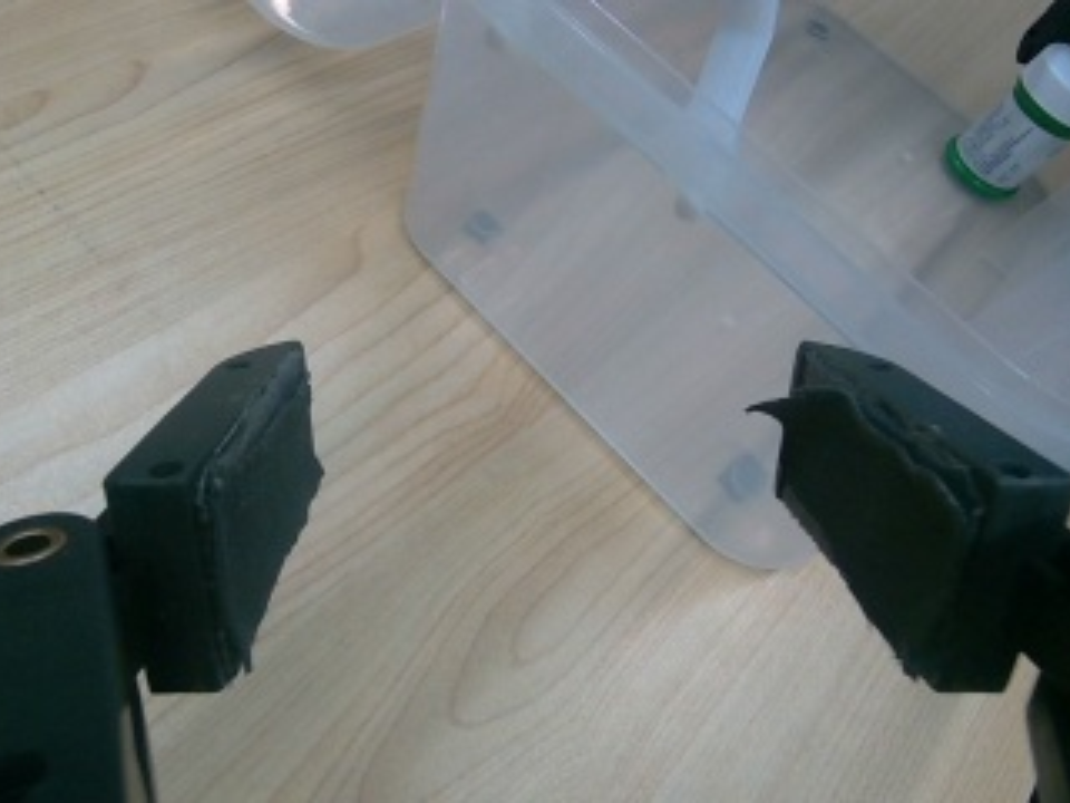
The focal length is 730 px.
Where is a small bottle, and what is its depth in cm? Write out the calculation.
Pixel: (1068, 88)
Edges: (1008, 99), (1058, 148)
Size in the image = √((1058 − 1008)² + (148 − 99)²) = 70 px
Real size ≈ 3.0 cm
Distance from the camera = focal length × real size ÷ size in the image = 730 × 3.0 ÷ 70 = 31.3 cm
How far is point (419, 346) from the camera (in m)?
0.221
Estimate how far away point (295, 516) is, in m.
0.094
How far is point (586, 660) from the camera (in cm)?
18.9
